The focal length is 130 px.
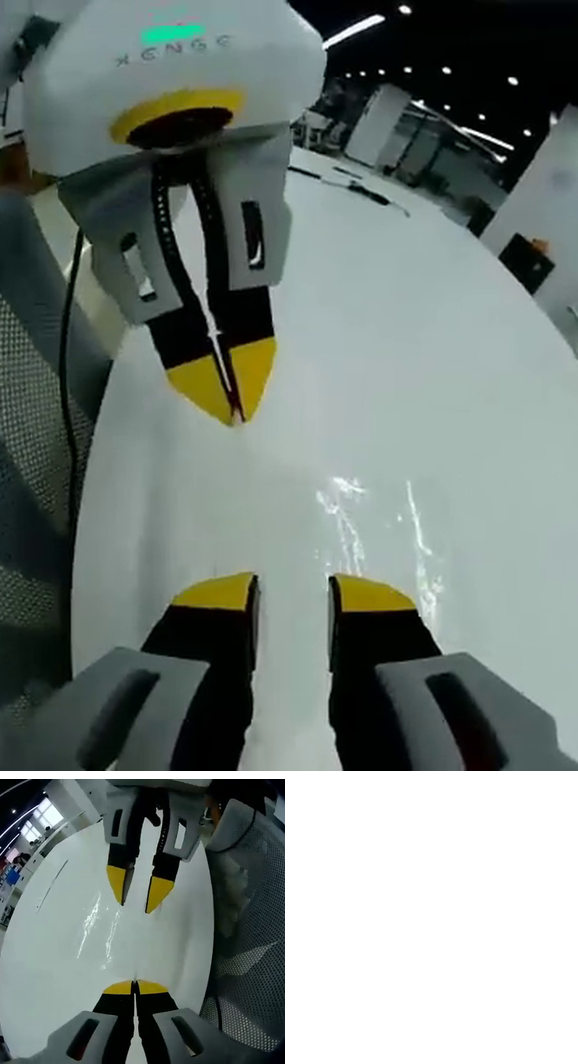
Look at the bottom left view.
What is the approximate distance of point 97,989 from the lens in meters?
0.201

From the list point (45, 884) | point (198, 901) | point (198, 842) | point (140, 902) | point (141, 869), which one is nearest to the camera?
point (198, 842)

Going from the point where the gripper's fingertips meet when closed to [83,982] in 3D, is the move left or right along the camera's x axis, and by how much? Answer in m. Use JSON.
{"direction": "left", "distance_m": 0.105}

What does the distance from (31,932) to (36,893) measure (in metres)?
0.242

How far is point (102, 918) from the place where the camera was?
266mm

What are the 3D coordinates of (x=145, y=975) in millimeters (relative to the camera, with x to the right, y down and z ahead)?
(5, 87, 189)

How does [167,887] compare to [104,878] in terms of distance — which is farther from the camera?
[104,878]

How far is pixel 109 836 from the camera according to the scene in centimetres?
9.6

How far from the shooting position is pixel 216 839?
205 millimetres

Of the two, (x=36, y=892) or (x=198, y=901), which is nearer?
(x=198, y=901)

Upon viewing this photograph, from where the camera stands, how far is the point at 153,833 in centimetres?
35.7

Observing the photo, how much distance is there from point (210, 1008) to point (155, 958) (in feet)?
0.403

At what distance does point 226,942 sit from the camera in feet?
0.535

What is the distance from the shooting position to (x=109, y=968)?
0.212 metres

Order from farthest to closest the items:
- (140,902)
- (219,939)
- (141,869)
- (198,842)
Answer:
(141,869)
(140,902)
(219,939)
(198,842)

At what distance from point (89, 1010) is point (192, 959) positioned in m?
0.213

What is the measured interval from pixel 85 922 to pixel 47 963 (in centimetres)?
18.0

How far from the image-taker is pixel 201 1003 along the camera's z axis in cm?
14.1

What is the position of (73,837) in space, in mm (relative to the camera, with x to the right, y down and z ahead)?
(-498, -640, 680)

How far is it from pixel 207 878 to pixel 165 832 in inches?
7.15

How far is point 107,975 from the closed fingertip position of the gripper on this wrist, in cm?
10.8

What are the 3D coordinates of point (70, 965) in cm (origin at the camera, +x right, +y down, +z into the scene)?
(-16.4, 10.1, 24.1)

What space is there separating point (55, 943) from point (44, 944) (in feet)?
0.221

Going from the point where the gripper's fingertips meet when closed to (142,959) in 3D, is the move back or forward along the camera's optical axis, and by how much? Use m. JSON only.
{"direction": "forward", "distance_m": 0.080}

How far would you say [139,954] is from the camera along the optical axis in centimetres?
20.8

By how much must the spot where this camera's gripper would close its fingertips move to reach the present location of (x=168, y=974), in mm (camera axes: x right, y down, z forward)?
(54, 29, 56)

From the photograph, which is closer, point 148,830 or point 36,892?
point 148,830
